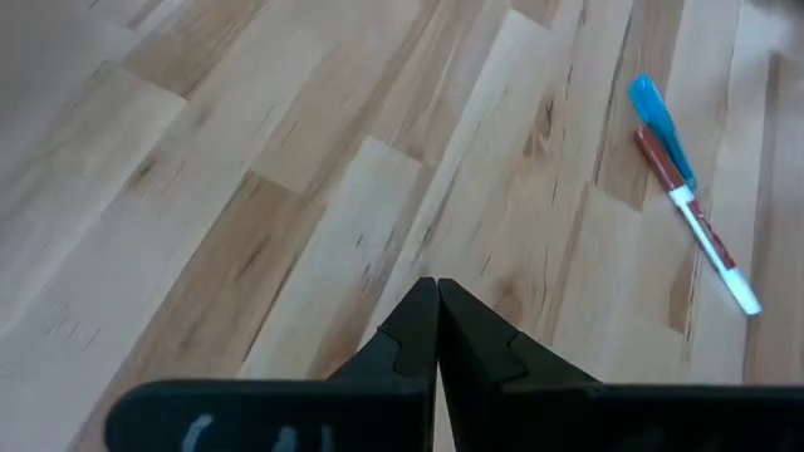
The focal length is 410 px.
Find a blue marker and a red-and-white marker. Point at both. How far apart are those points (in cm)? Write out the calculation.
Blue marker: at (646, 98), depth ≈ 27.9 cm
Red-and-white marker: at (651, 148), depth ≈ 26.9 cm
Offset in the image plane ≈ 3.7 cm
Depth offset = 27.9 - 26.9 = 1.0 cm
Distance = √(offset in the image plane² + depth offset²) = √(3.7² + 1.0²) = 3.8 cm
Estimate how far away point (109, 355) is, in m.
0.17
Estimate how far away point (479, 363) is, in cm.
6.8
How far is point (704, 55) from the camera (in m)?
0.32
